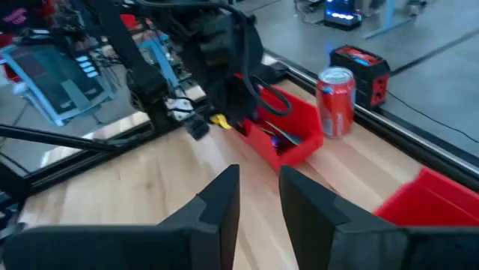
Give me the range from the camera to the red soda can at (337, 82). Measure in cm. Approximately 40.8 centimetres.
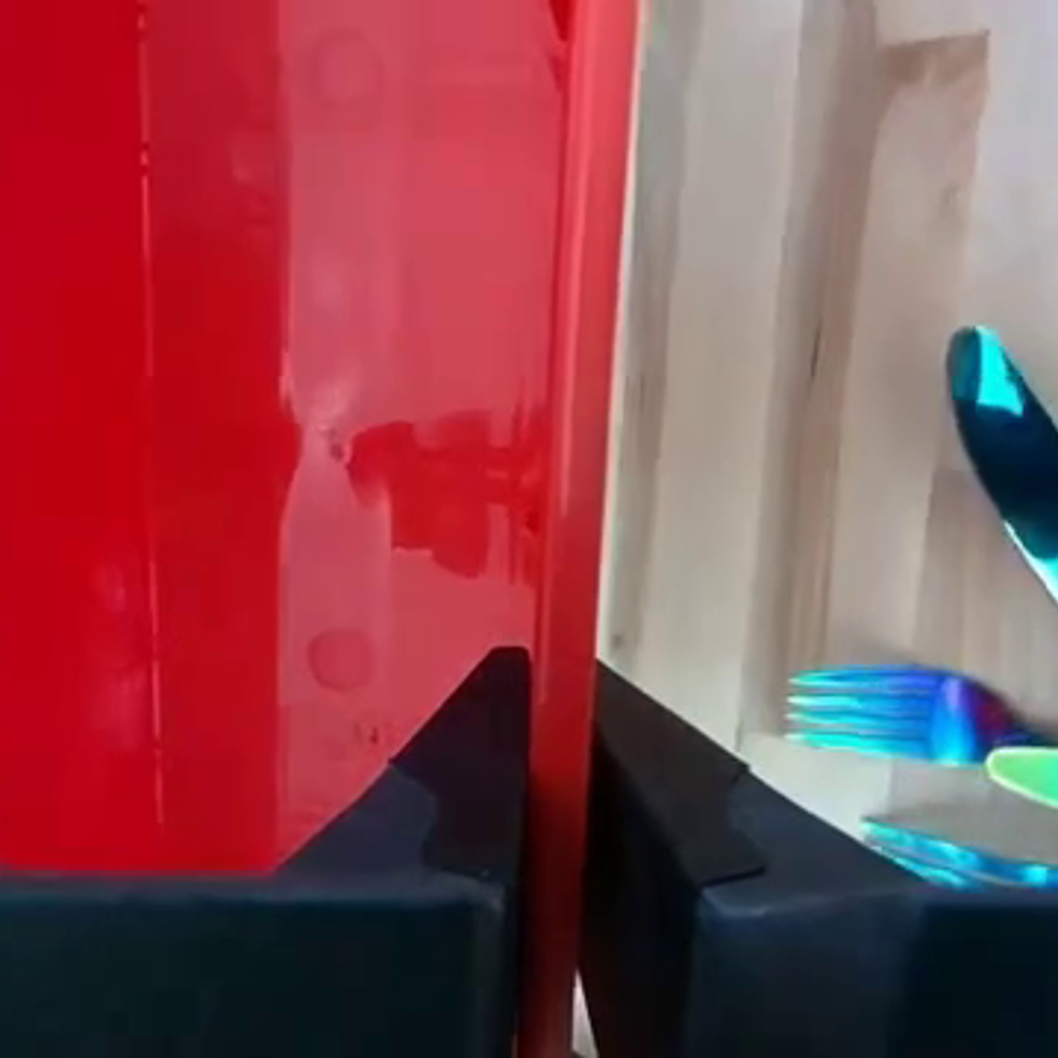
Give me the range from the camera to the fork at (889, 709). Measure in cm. Approximately 25.3 centimetres.
